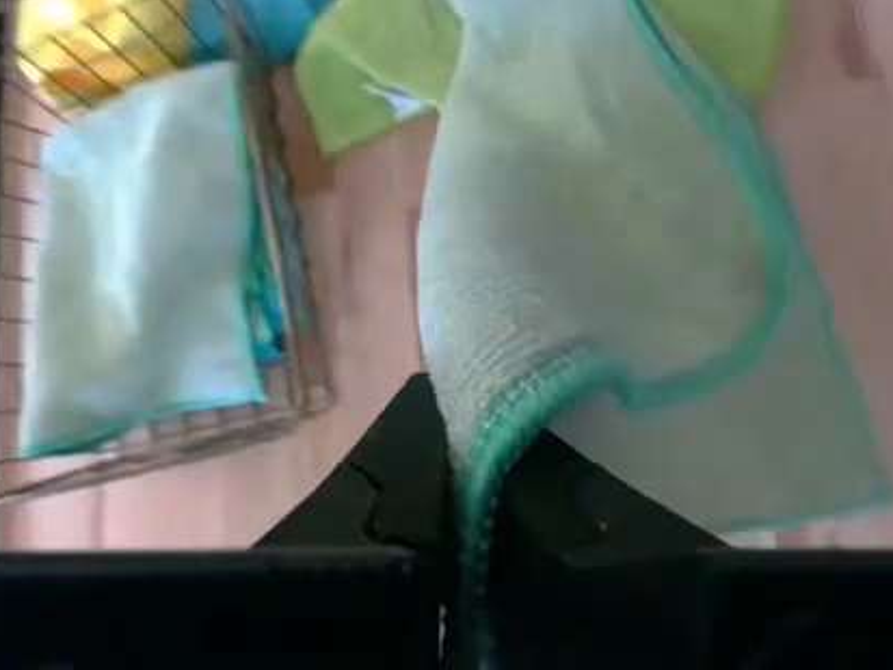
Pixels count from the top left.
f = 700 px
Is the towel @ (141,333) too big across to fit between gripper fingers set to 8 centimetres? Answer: yes
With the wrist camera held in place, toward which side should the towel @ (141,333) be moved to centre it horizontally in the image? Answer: right
